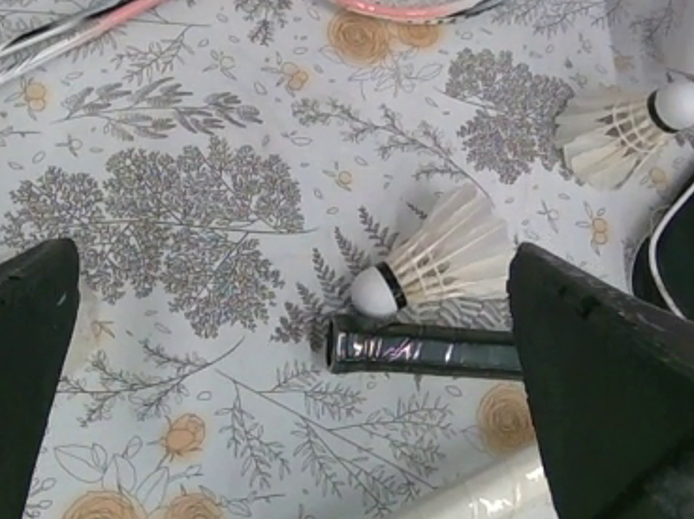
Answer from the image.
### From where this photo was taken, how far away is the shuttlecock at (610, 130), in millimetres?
430 millimetres

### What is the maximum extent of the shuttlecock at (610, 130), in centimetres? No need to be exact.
8 centimetres

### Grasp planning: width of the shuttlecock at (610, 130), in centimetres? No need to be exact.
5 centimetres

